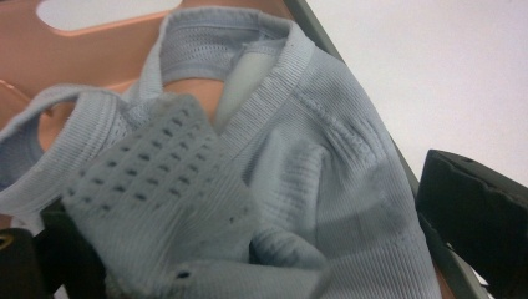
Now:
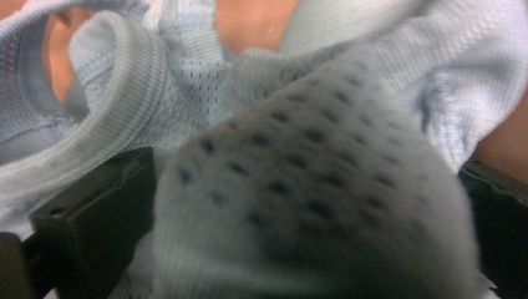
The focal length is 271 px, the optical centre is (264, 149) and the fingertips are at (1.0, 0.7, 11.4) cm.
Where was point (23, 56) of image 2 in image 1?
[27, 138]
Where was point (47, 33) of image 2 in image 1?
[39, 123]
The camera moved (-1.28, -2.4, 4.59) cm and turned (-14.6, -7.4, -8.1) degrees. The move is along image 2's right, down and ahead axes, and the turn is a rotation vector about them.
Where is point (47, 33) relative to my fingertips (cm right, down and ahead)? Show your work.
In image 1: (39, 123)
Lens distortion: small
Without the rotation = (39, 123) rotated by (14.6, 7.4, 8.1) degrees = (90, 27)
Disparity in x = 90 − 47 = 43 px
Pixels from centre = 90 − 264 = -174 px
Depth = (focal length × move right − pixels from centre × move ahead) / disparity = (271 × (-1.28) − (-174) × 4.59) / 43 = (-346.88 − (-798.66)) / 43 = 451.78 / 43 = 10.5 cm
Right of the camera = (x − centre x) × depth / focal length = (47 − 264) × 10.5 / 271 = -8.4 cm
Down from the camera = (y − centre y) × depth / focal length = (33 − 149) × 10.5 / 271 = -4.5 cm
From the fingertips = (right, down, depth) − fingertips = (-8.4, -4.5, 10.5) − (1.0, 0.7, 11.4) = (-9.4, -5.2, -0.9) cm
If I closed now, would that point be between the fingertips? no
